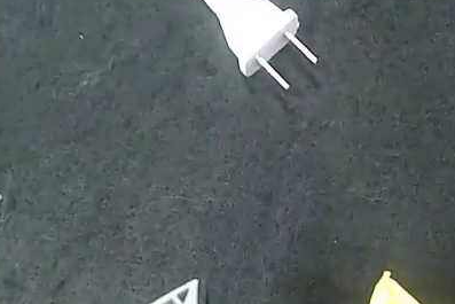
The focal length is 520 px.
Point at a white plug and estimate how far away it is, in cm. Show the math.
Pixel: (257, 28)
Opposite edges: (226, 38), (278, 8)
Size in pixels = sqrt((278 - 226)^2 + (38 - 8)^2) = 60 px
True size ≈ 2.0 cm
Depth = focal length * true size / size in pixels = 520 * 2.0 / 60 = 17.3 cm
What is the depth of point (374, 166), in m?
0.17
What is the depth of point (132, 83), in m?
0.18
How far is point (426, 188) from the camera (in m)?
0.17
